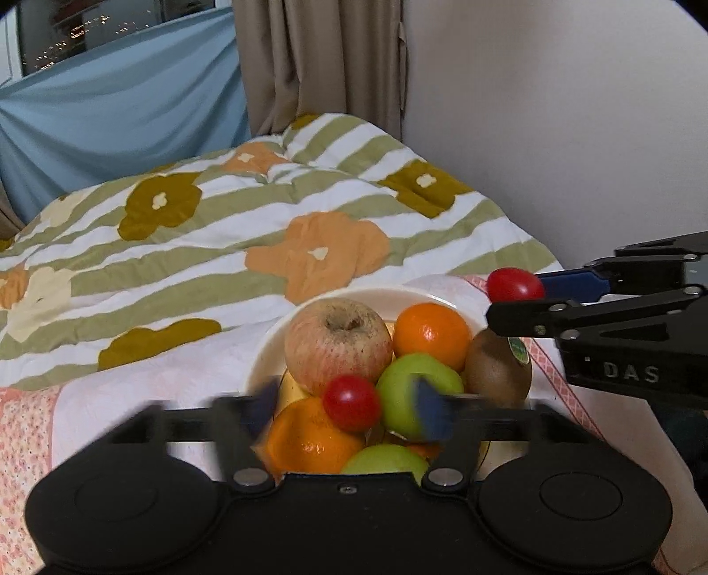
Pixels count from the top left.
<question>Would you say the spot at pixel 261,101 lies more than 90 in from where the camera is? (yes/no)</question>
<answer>no</answer>
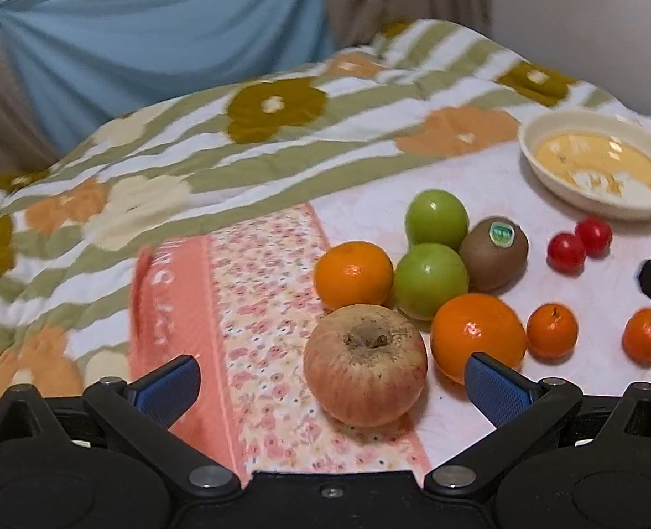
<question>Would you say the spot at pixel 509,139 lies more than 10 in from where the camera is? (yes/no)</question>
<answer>yes</answer>
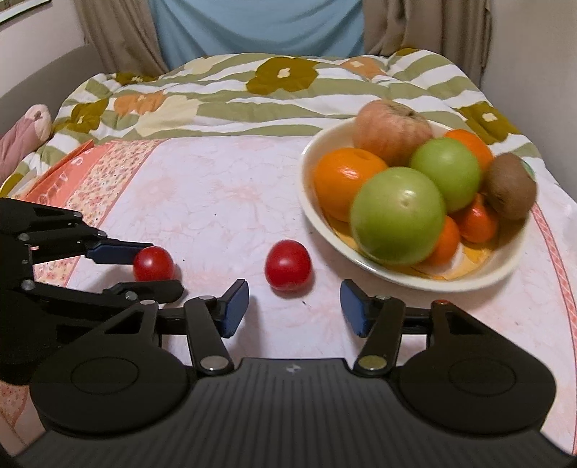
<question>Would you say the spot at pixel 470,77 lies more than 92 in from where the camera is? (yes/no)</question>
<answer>no</answer>
